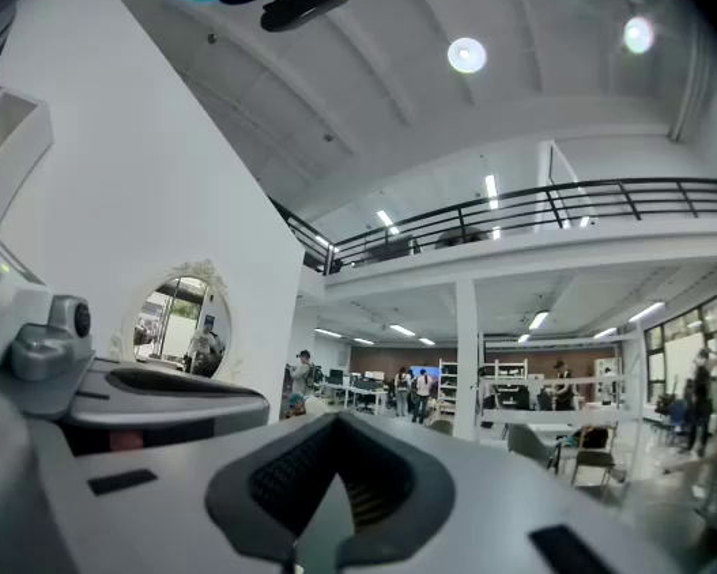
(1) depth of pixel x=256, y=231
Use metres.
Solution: 1.154 metres
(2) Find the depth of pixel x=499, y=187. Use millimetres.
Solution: 3609 millimetres
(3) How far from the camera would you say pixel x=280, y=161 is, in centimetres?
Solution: 405.3 centimetres
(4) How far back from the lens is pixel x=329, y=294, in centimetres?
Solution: 387.3 centimetres
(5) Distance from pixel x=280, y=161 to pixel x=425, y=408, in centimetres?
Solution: 730.5 centimetres
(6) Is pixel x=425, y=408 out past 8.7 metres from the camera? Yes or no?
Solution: No
